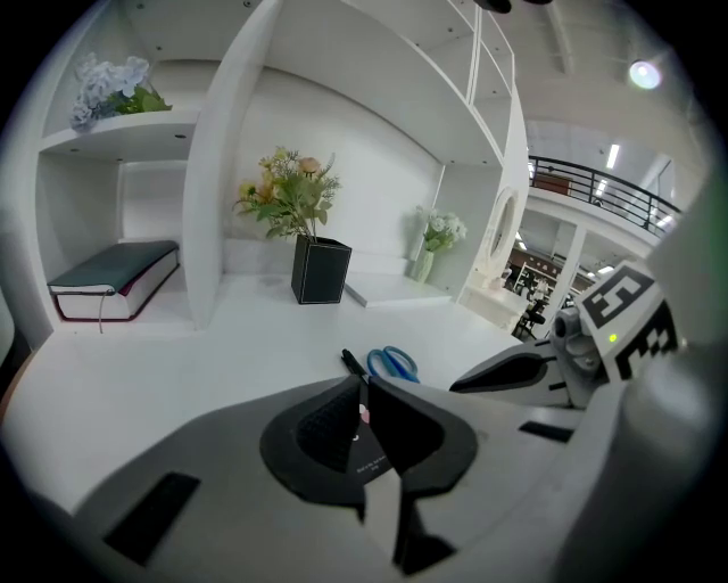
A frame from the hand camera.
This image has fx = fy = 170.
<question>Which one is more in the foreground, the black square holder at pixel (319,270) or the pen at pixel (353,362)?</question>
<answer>the pen</answer>
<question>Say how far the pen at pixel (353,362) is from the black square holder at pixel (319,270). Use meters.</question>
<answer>0.174 m</answer>
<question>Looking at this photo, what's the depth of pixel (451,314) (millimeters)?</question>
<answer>461 mm</answer>
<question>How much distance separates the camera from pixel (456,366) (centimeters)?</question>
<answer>25.3 cm</answer>
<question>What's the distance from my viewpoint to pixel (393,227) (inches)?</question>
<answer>23.3 in</answer>
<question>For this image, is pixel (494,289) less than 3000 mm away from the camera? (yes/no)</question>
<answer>yes</answer>
